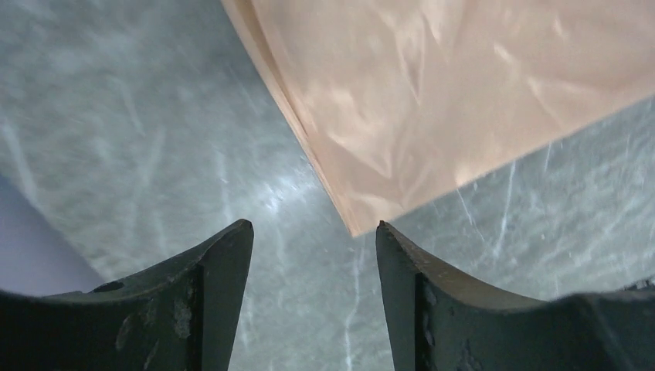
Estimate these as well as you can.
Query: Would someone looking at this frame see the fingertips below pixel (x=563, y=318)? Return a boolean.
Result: False
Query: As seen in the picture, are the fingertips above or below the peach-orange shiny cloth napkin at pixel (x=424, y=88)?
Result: Below
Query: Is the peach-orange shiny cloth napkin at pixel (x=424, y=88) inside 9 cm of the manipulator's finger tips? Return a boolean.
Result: False
